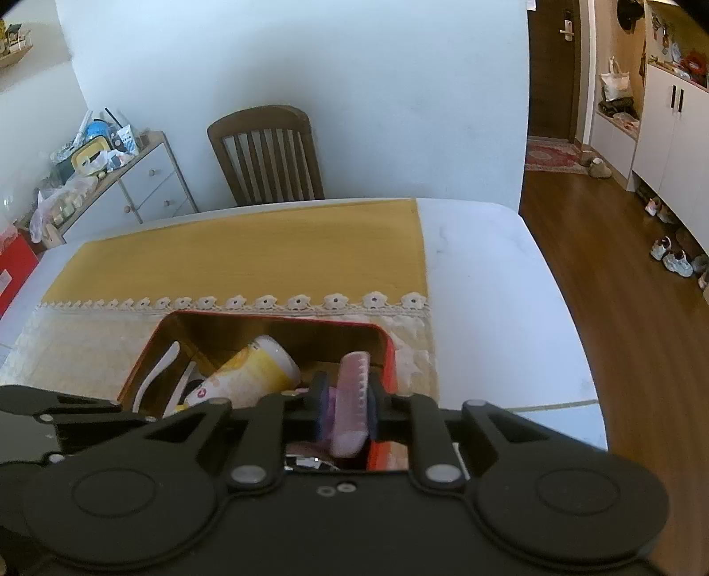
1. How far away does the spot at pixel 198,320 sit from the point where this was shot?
24.1 cm
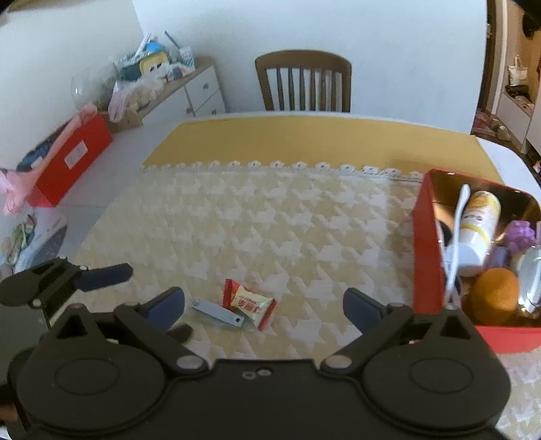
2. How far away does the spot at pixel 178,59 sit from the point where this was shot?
86.0 cm
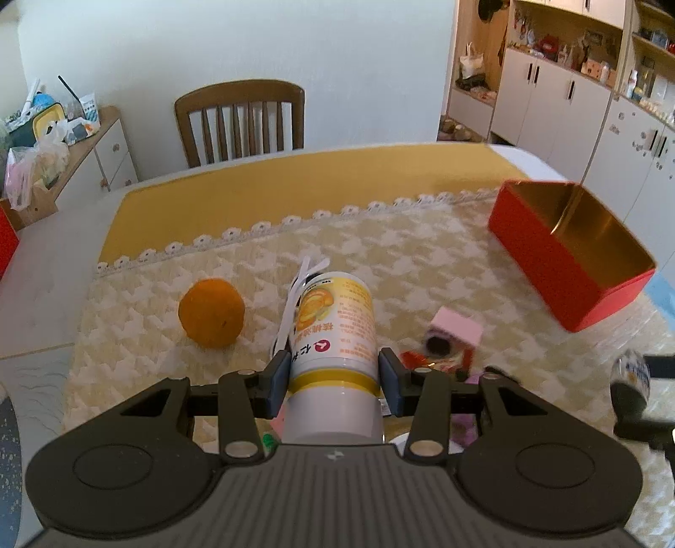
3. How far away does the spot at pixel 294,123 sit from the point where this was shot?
89.9 cm
